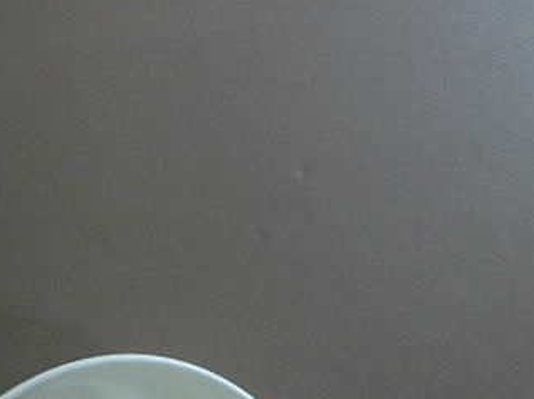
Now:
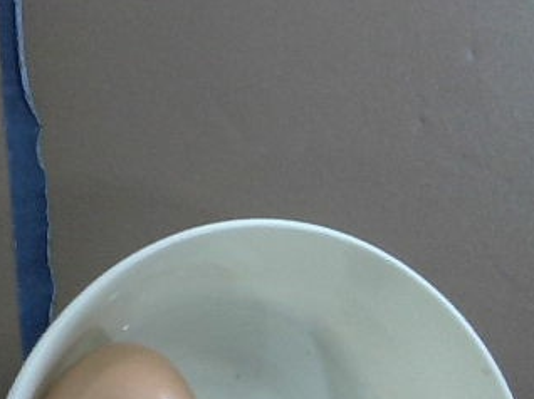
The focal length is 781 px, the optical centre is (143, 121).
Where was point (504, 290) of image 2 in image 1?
[332, 378]
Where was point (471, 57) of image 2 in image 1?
[300, 175]
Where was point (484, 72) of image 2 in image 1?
[312, 187]
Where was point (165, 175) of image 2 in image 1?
[37, 298]
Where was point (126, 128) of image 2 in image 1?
[1, 258]
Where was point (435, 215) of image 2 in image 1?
[273, 316]
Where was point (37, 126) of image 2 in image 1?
out of view
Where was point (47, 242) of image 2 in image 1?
out of view
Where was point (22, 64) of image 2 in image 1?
out of view
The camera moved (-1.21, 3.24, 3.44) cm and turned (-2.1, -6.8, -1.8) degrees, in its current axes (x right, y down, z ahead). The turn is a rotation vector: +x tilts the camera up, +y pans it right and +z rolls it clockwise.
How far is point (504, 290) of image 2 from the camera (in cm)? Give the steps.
Same point in image 1: (332, 378)
Lens distortion: small
Corrected for the turn = (332, 378) rotated by (2.1, 6.8, 1.8) degrees = (423, 363)
Parallax in x = 423 - 504 = -81 px
Pixels from centre = 423 - 143 = 280 px
Depth = (focal length * move right - pixels from centre * move ahead) / parallax = (781 * (-1.21) - 280 * 3.44) / (-81) = (-945.01 - 963.2) / (-81) = -1908.21 / (-81) = 23.6 cm
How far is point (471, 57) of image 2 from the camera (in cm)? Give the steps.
Same point in image 1: (300, 175)
Lens distortion: small
Corrected for the turn = (300, 175) rotated by (2.1, 6.8, 1.8) degrees = (397, 154)
Parallax in y = 154 - 57 = 97 px
Pixels from centre = 154 - 121 = 33 px
Depth = (focal length * move down - pixels from centre * move ahead) / parallax = (781 * 3.24 - 33 * 3.44) / 97 = (2530.44 - 113.52) / 97 = 2416.92 / 97 = 24.9 cm
